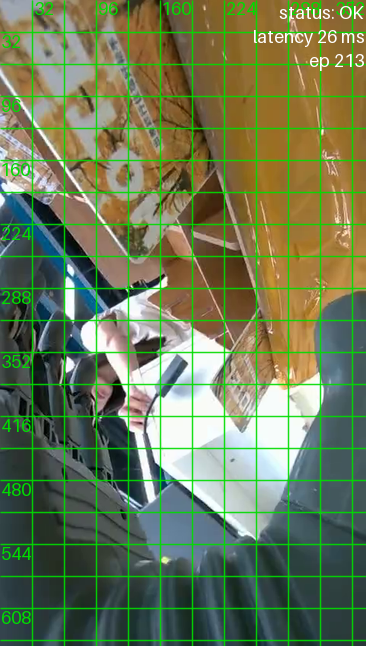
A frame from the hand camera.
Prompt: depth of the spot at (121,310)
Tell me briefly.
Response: Somewhere near 0.977 m.

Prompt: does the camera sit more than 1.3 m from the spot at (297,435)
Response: no

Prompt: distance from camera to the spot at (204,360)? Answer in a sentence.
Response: The camera is 0.556 m from the spot at (204,360).

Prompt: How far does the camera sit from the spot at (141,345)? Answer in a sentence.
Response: Its depth is about 0.907 m.

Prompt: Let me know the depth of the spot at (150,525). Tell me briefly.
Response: Depth: 0.523 m.

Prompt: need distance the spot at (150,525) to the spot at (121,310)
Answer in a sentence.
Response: They're about 0.589 m apart.

